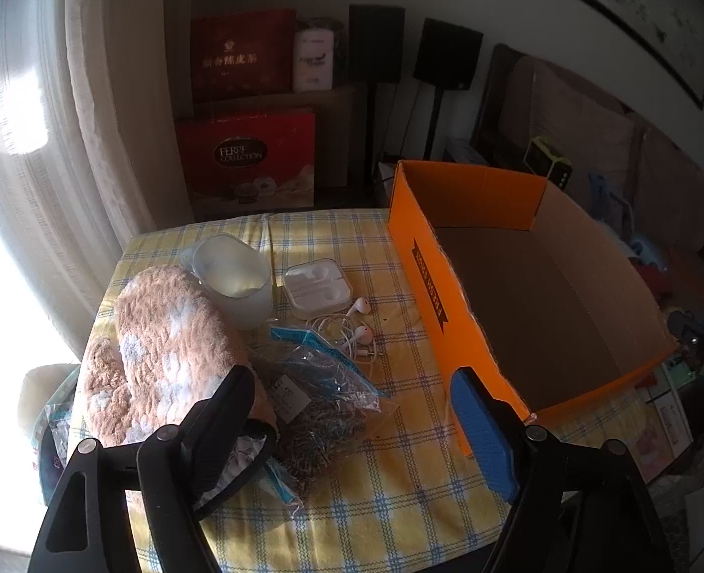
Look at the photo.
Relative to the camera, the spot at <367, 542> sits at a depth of 154 mm.
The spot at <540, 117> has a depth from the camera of 729 mm.
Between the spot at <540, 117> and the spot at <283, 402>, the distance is 1028 mm.
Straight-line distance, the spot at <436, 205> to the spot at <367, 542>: 361 mm.
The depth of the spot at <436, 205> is 368 mm.
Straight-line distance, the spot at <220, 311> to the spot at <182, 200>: 430 mm.
